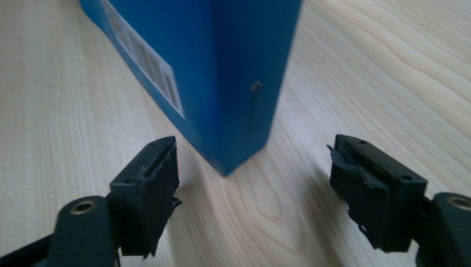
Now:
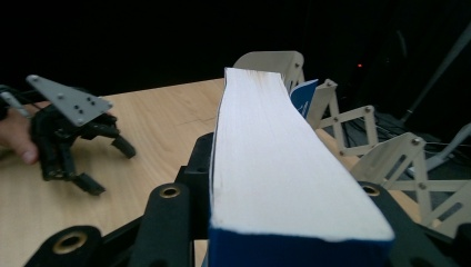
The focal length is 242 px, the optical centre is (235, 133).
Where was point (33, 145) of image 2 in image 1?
out of view
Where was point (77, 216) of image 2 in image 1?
out of view
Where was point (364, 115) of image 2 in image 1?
out of view
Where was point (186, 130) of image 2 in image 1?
out of view
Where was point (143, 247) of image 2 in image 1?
on the gripper
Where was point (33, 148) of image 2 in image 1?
out of view
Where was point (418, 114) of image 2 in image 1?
out of view
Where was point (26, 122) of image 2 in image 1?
out of view
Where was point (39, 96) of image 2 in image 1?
out of view
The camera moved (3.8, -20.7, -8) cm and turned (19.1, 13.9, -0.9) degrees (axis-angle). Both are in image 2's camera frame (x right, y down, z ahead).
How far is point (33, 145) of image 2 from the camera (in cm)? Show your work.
In image 1: out of view, so can't triangulate
Depth ≈ 31.8 cm
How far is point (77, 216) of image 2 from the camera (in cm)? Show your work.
In image 1: out of view, so can't triangulate
Depth ≈ 31.8 cm
